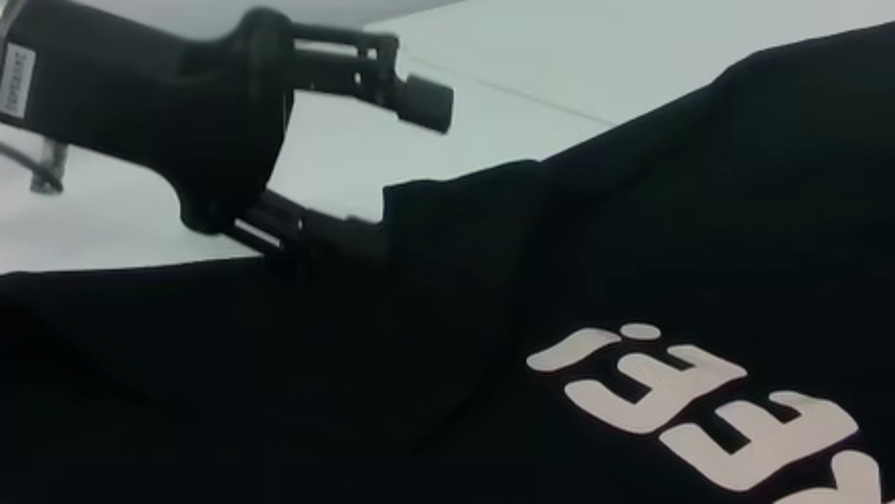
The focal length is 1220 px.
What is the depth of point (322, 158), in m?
0.623
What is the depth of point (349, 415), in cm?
38.8
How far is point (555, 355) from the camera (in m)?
0.415
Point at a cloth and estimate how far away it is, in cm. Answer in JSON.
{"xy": [695, 381], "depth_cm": 39.3}
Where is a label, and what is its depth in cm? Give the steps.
Pixel: (19, 61)
Opposite edges: (9, 114), (23, 46)
Size in pixels = sqrt((23 - 9)^2 + (114 - 46)^2) = 69 px
Physical size: about 2.4 cm
Depth = focal length * physical size / size in pixels = 1220 * 2.4 / 69 = 42.4 cm
